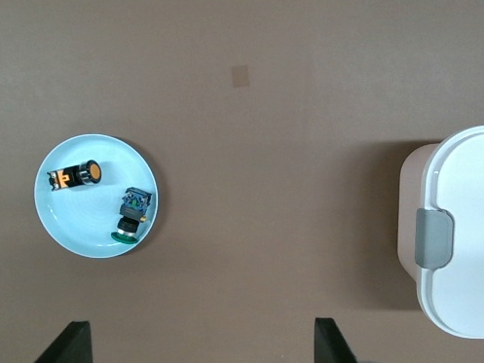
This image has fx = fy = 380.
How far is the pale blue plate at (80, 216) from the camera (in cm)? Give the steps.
Real size ~ 18.4 cm
Edges: (95, 134), (95, 257)
Size in the image = 257 - 134 = 123 px
Depth = focal length * real size / size in the image = 380 * 18.4 / 123 = 56.8 cm
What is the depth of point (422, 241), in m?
0.405
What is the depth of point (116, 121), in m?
0.556
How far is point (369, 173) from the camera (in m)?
0.547
